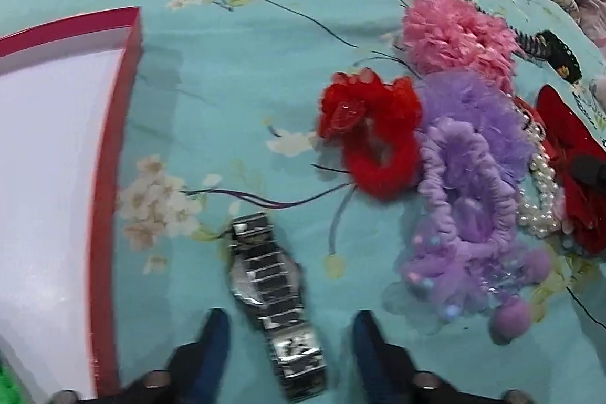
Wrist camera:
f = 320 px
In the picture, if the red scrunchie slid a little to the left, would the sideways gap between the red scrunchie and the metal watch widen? no
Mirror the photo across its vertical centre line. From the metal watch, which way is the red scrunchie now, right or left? left
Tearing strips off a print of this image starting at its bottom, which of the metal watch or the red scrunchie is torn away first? the metal watch
